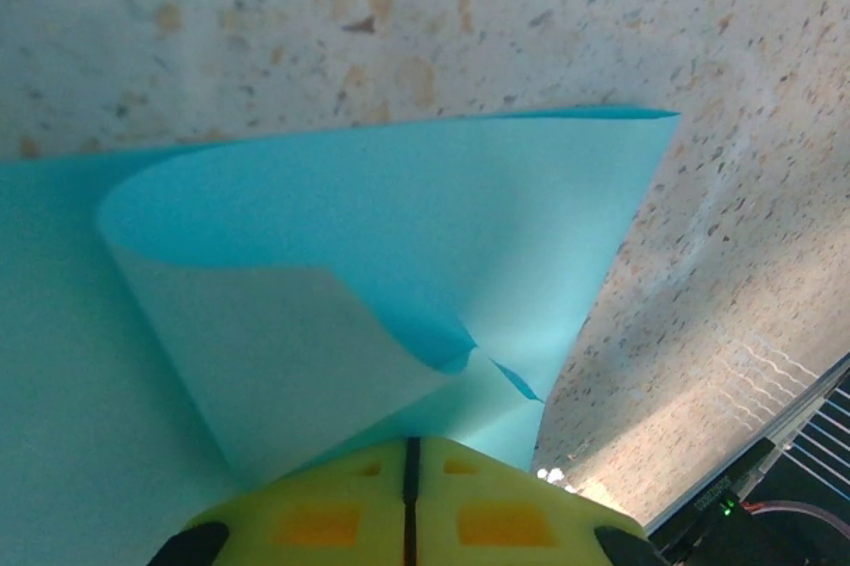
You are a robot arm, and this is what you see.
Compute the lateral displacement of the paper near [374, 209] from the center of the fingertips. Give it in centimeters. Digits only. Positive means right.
-0.4
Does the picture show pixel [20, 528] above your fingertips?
no
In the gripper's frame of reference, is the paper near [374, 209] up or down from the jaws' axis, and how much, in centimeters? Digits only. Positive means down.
-5.1
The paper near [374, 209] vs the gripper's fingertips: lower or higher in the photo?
higher
